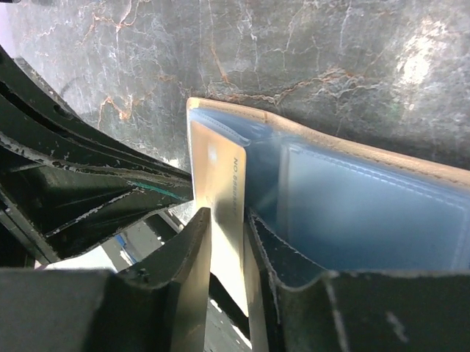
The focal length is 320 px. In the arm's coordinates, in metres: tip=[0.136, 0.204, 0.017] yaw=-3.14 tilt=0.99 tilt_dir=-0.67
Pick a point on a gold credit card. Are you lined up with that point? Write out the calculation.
Gold credit card: pixel (217, 155)
Spot straight below the gripper: (227, 213)
Gap right in the picture ≈ -0.001 m
Gap up in the picture ≈ 0.028 m
Picture right, in the arm's axes = (cos(yaw), sin(yaw)) = (cos(-3.14), sin(-3.14)) = (-1.000, -0.002)
Picture up, in the arm's axes = (-sin(yaw), cos(yaw)) = (0.002, -1.000)
Move = gap right · picture right + gap up · picture up = -0.001 · (-1.000, -0.002) + 0.028 · (0.002, -1.000) = (0.001, -0.028) m
Goal = tip + move = (0.136, 0.204) + (0.001, -0.028) = (0.137, 0.176) m
Distance to move = √(0.001² + (-0.028)²) = 0.028 m
Lined up (within 0.02 m)? 0.028 ≥ 0.02, so no
